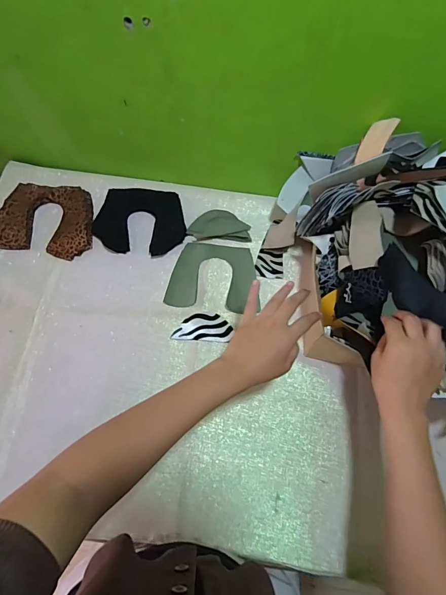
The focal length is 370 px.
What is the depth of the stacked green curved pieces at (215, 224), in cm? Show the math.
Edge pixels: (188, 227), (250, 229)
Real size ≈ 11.3 cm
Size in pixels = √((250 − 188)² + (229 − 227)²) = 62 px
Distance from the camera = focal length × real size / size in pixels = 370 × 11.3 / 62 = 67.4 cm
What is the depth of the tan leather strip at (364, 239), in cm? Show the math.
Edge pixels: (363, 202), (367, 268)
Real size ≈ 9.0 cm
Size in pixels = √((367 − 363)² + (268 − 202)²) = 66 px
Distance from the camera = focal length × real size / size in pixels = 370 × 9.0 / 66 = 50.5 cm
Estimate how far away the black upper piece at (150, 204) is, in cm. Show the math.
Edge pixels: (92, 225), (185, 225)
Real size ≈ 17.1 cm
Size in pixels = 185 − 92 = 93 px
Distance from the camera = focal length × real size / size in pixels = 370 × 17.1 / 93 = 68.0 cm
